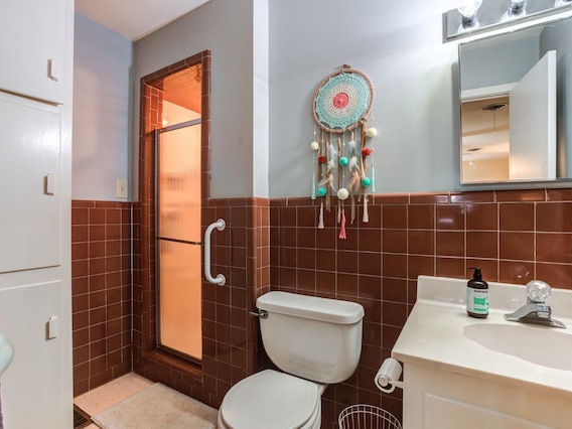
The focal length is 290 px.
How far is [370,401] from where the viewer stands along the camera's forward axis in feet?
4.45

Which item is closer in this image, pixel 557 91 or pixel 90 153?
pixel 557 91

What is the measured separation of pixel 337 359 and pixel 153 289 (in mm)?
1404

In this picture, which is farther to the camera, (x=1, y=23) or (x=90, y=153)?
(x=90, y=153)

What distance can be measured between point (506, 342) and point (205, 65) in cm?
192

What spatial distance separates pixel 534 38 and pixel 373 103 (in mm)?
589

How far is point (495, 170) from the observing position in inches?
45.3

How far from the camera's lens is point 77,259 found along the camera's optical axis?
5.70 ft

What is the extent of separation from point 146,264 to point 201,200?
712 millimetres

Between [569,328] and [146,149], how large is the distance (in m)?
2.33

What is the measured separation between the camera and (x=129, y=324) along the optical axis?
204cm

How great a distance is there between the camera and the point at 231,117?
1.61 m

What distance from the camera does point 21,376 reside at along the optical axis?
97cm

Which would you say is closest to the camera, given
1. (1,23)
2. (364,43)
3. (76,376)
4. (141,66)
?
(1,23)

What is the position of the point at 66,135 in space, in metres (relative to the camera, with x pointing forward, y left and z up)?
(1.10, 0.88, 0.32)

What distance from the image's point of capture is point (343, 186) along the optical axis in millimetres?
1440

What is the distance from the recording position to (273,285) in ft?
5.36

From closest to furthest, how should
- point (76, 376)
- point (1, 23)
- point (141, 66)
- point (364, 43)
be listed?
point (1, 23) → point (364, 43) → point (76, 376) → point (141, 66)

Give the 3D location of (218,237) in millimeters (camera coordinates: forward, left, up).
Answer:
(1629, 396, -131)

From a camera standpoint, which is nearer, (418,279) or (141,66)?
(418,279)

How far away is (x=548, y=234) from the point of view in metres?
1.08

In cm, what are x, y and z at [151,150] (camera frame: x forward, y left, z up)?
(203, 98, 47)

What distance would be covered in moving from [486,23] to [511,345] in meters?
1.20
